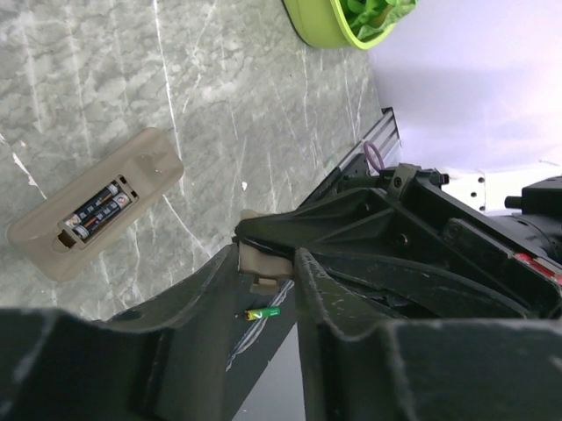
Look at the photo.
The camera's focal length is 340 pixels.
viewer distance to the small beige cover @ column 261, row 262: 15.7 cm
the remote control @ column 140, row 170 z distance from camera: 26.1 cm
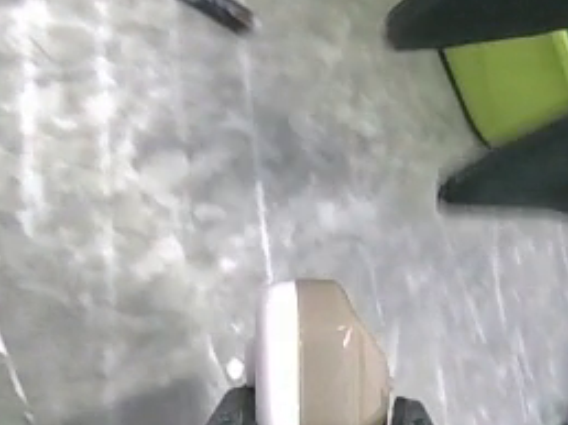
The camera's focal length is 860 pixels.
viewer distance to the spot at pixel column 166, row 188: 30.2 cm
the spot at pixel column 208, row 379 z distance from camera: 29.0 cm
